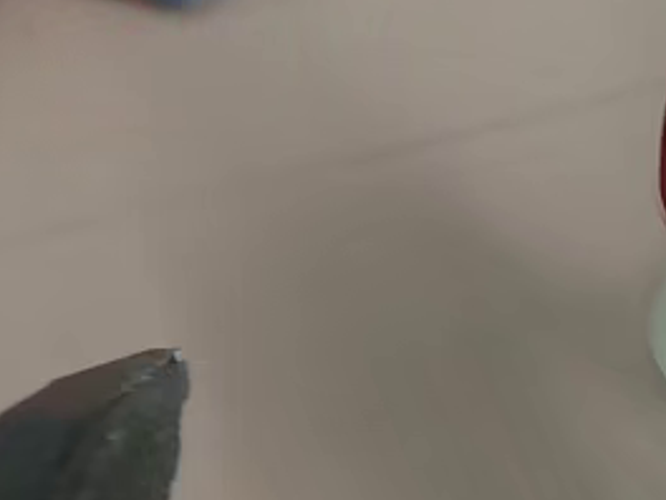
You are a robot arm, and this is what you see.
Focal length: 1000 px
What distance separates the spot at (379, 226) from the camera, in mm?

Seen from the camera, the spot at (379, 226) lies at a depth of 337 millimetres.

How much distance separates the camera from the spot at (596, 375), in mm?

From the look of it, the spot at (596, 375) is 279 millimetres from the camera.

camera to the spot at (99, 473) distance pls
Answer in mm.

The distance between the lens and the spot at (99, 473) is 74 millimetres.

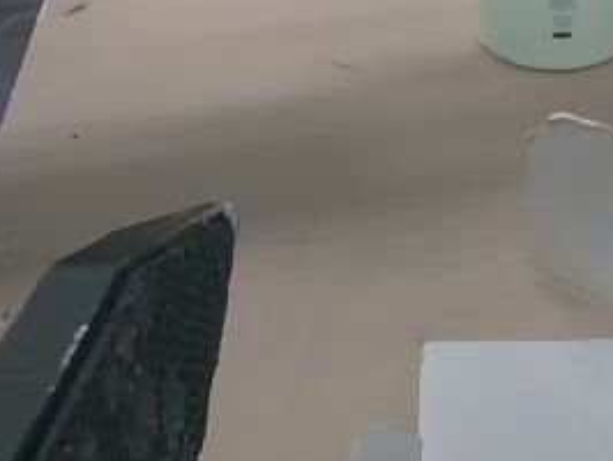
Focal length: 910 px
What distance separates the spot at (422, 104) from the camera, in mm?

Seen from the camera, the spot at (422, 104) lies at a depth of 405 millimetres.

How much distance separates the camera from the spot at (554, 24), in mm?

From the look of it, the spot at (554, 24) is 381 millimetres from the camera.

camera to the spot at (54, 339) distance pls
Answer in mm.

The distance between the lens and the spot at (54, 339) is 73 millimetres.

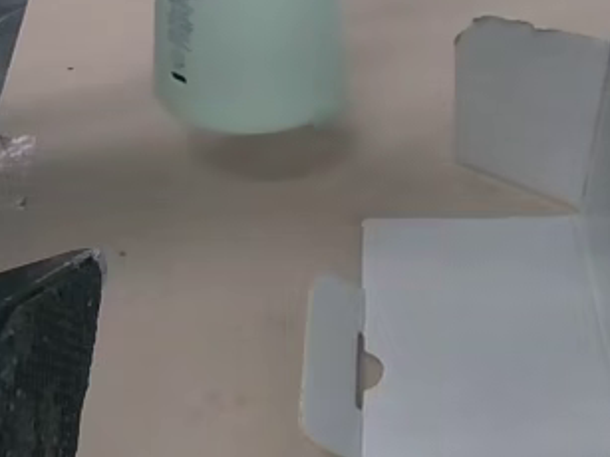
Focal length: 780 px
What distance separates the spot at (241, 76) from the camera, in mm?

Seen from the camera, the spot at (241, 76) lies at a depth of 296 millimetres.

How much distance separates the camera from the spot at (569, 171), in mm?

From the look of it, the spot at (569, 171) is 275 millimetres from the camera.

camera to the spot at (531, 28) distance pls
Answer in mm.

The distance between the lens and the spot at (531, 28) is 245 millimetres.

